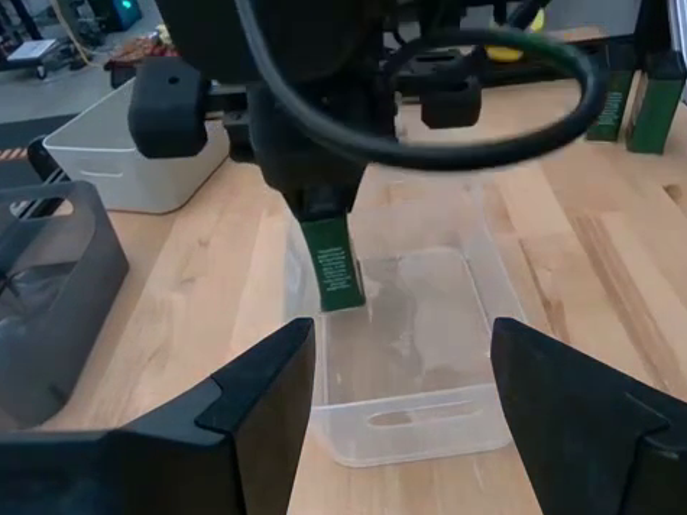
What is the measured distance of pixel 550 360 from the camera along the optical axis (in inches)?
3.13

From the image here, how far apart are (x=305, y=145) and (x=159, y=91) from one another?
104mm

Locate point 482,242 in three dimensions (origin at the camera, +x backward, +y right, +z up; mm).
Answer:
(-398, 119, 13)

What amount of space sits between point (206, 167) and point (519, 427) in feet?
1.651

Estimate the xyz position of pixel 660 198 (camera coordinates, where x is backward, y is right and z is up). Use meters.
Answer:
(-0.403, 0.281, 0.052)

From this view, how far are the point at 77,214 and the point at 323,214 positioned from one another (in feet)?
0.867

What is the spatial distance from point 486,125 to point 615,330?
0.309m

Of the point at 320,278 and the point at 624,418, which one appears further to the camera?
the point at 320,278

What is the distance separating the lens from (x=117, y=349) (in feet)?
1.217

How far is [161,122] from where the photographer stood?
237mm

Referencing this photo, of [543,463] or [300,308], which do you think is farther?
[300,308]

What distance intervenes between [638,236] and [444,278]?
165 millimetres

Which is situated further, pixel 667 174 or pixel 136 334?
pixel 667 174

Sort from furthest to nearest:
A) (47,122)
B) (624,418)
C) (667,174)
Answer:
(47,122) → (667,174) → (624,418)

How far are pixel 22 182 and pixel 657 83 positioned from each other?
290.4cm

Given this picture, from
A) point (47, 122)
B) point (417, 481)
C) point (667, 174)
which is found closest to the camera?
point (417, 481)

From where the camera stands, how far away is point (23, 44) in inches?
165.17

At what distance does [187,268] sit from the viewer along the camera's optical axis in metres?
0.433

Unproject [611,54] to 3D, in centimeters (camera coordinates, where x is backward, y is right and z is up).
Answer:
(-45.4, 26.5, 20.1)

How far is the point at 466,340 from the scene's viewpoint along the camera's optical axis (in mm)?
326

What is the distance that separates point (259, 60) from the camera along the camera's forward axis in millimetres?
132

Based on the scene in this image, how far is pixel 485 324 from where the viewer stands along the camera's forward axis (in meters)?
0.333

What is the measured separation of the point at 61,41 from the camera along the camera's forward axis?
408.9 centimetres
